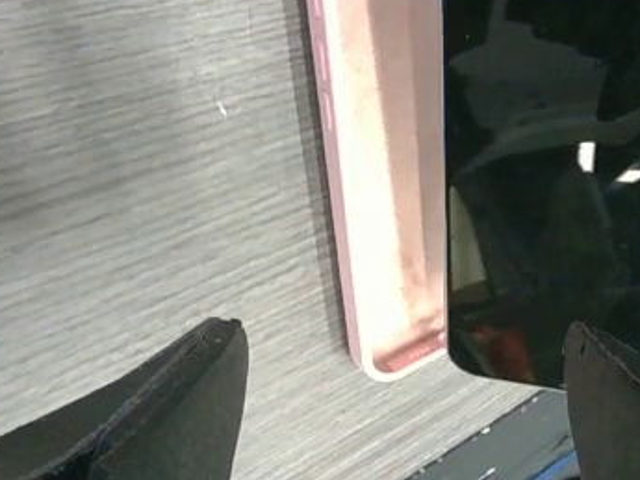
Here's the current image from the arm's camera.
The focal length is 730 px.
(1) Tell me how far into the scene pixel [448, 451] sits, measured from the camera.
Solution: 0.308 meters
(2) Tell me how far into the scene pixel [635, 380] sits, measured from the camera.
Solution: 0.099 meters
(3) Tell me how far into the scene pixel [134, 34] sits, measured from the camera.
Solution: 0.169 meters
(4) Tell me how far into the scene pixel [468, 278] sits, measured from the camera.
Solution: 0.218 meters
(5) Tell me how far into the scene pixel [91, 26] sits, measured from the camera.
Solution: 0.163 meters
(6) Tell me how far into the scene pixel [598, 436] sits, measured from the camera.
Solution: 0.115 meters
